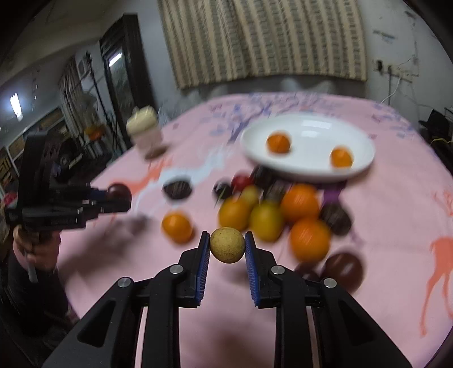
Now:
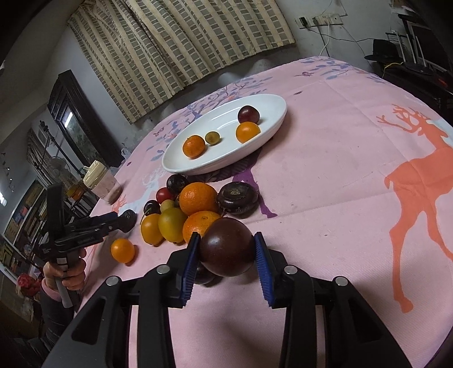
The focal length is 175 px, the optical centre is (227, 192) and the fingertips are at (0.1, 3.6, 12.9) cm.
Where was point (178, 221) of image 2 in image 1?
[276, 221]
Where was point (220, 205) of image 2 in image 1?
[327, 223]
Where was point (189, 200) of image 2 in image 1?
[298, 206]
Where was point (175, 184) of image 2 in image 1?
[262, 178]
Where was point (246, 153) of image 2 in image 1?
[340, 179]
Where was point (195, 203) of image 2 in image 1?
[302, 211]
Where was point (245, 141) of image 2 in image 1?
[338, 166]
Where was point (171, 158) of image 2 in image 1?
[250, 145]
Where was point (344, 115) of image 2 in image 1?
[409, 178]
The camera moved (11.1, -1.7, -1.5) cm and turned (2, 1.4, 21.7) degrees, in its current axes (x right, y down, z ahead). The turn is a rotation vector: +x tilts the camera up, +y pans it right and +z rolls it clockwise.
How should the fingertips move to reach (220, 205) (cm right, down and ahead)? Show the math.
Match in image 1: (327, 223)
Lens distortion: too large to triangulate
Estimated depth ≈ 17.8 cm
Right of the camera = (x − centre x) × depth ÷ focal length = (220 − 227) × 17.8 ÷ 175 = -0.7 cm
Down from the camera = (y − centre y) × depth ÷ focal length = (205 − 192) × 17.8 ÷ 175 = 1.3 cm
From the fingertips = (right, down, depth) − fingertips = (-0.7, 1.3, 17.8) − (0.1, 3.6, 12.9) = (-0.8, -2.3, 4.9) cm
Would closing now pinch that exact spot? no
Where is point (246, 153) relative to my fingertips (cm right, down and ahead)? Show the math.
Match in image 1: (340, 179)
Lens distortion: too large to triangulate
Estimated depth ≈ 22.4 cm
Right of the camera ≈ 2.4 cm
Down from the camera ≈ -5.2 cm
From the fingertips = (right, down, depth) − fingertips = (2.4, -5.2, 22.4) − (0.1, 3.6, 12.9) = (2.3, -8.8, 9.5) cm
Would closing now pinch that exact spot? no
